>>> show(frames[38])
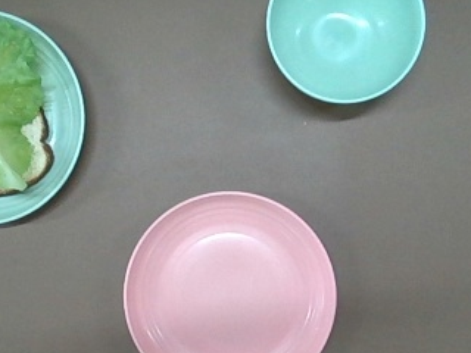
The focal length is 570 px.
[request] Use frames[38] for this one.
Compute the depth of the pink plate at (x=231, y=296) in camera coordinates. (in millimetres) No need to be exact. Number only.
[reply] 543
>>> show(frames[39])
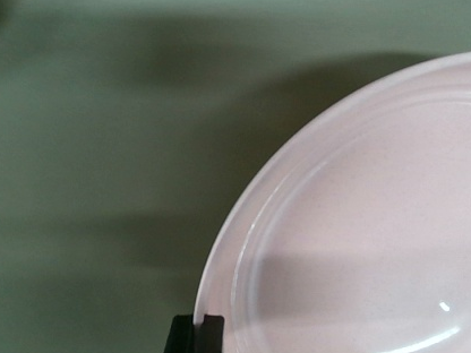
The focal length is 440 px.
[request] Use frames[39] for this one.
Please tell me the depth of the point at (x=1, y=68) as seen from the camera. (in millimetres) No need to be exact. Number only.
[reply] 193
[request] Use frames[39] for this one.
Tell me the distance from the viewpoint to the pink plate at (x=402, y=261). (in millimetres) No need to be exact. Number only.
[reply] 192
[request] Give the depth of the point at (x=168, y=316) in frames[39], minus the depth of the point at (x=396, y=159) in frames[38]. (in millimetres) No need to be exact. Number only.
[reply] -305
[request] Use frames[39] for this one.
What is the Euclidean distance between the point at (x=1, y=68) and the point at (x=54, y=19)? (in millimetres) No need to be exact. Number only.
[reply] 34
